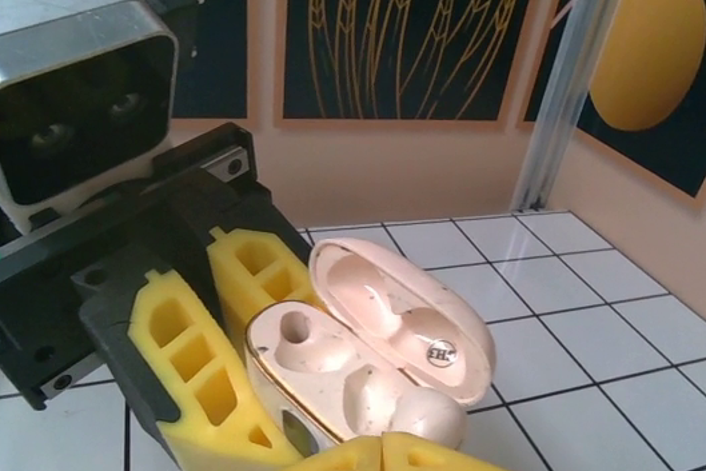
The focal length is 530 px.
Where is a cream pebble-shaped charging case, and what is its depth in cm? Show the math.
Location: (401, 355)
Edge pixels: (298, 449), (440, 283)
Span in pixels = √((440 - 298)² + (449 - 283)²) = 218 px
Actual span ≈ 5.2 cm
Depth = focal length · actual span / span in pixels = 530 · 5.2 / 218 = 12.6 cm
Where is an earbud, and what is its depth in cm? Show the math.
Location: (427, 414)
Edge pixels: (397, 405), (466, 425)
Span in pixels = √((466 - 397)² + (425 - 405)²) = 72 px
Actual span ≈ 1.5 cm
Depth = focal length · actual span / span in pixels = 530 · 1.5 / 72 = 11.0 cm
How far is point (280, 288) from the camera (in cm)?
15.0
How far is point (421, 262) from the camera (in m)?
0.623
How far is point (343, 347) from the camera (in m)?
0.126
